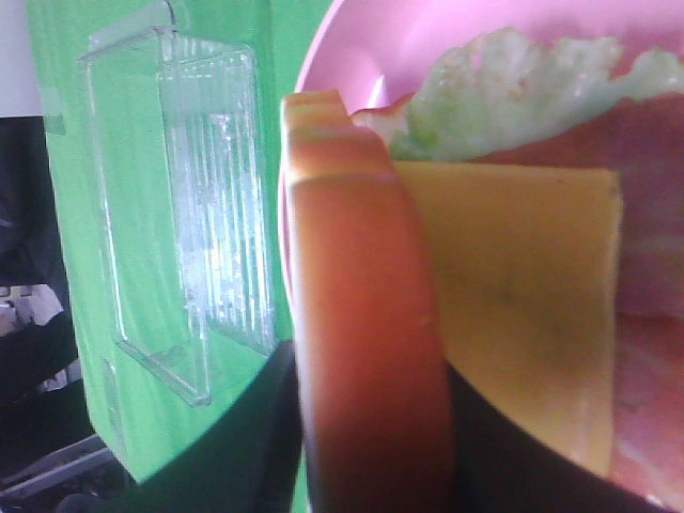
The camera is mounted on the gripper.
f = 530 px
(1) Looking at this photo, what's the depth of pixel (434, 371) in millimeters? Roughly is fine.
Solution: 74 mm
(2) For this image, determine the depth of pixel (484, 128). Measure in millimeters. Roughly is fine.
Solution: 146 mm
(3) what is distance of pixel (682, 52) to the camera
Measure in millimeters. Roughly is fine.
Solution: 127 mm
(4) What's the camera's distance to pixel (518, 329) in millimeters? Roughly is fine.
Solution: 131 mm
(5) which of pixel (154, 137) and pixel (356, 447) does the camera see from farther away
Solution: pixel (154, 137)
(6) What is the distance between the camera and pixel (52, 103) in millimeters? Roughly is fine.
Solution: 532 mm
